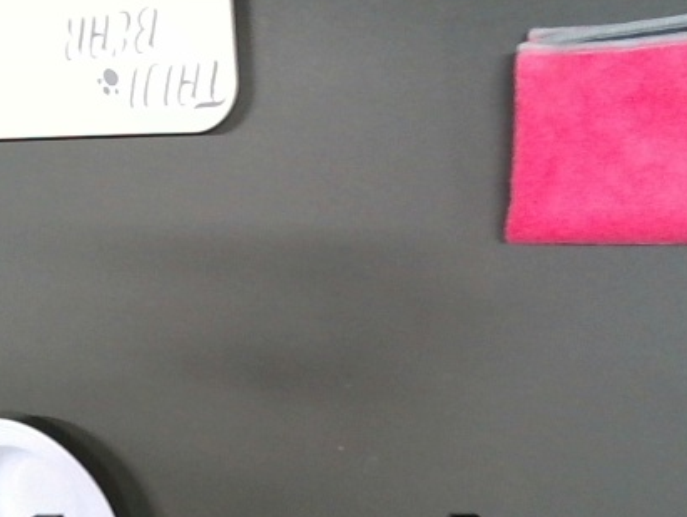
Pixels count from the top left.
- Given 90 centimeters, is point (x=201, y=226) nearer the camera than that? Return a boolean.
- true
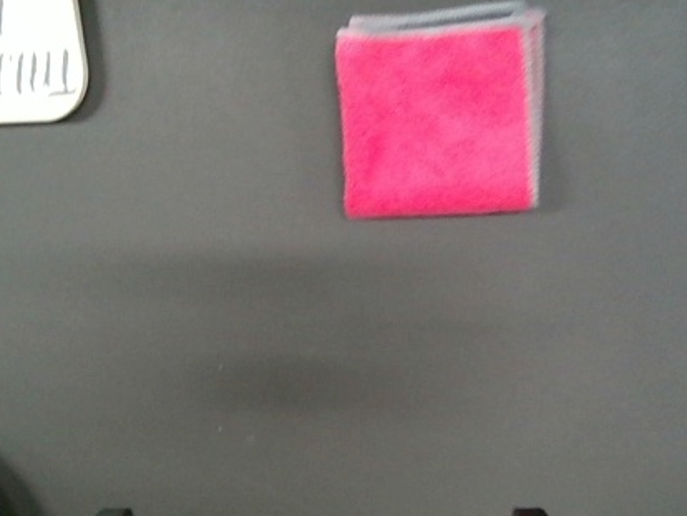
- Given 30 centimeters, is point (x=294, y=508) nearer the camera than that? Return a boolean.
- false
